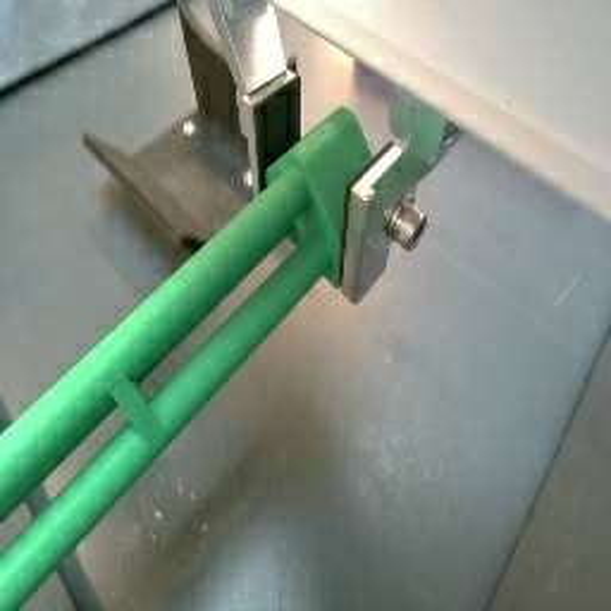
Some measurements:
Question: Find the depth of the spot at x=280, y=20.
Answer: About 42.2 centimetres.

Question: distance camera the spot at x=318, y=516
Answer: About 18.0 centimetres from the camera.

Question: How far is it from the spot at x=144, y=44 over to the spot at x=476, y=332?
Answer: Best guess: 40.3 centimetres.

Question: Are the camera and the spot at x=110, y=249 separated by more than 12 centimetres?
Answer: Yes

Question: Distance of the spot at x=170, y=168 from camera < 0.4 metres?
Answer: Yes

